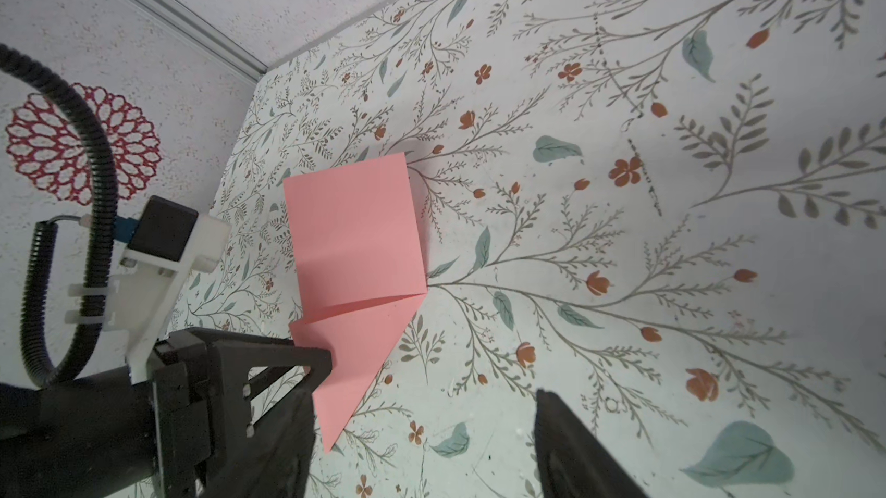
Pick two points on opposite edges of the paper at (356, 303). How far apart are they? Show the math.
Physical size ≈ 9.4 cm
Edges: (303, 313), (425, 292)
Size in the image = √((425 − 303)² + (313 − 292)²) = 124 px
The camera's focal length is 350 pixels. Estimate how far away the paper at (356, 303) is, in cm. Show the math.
Depth = focal length × physical size / size in the image = 350 × 9.4 / 124 = 26.5 cm
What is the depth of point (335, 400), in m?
0.258
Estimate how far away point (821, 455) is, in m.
0.123
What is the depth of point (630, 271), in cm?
17.7
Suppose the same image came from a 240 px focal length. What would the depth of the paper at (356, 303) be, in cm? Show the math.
Depth = focal length × physical size / size in the image = 240 × 9.4 / 124 = 18.2 cm
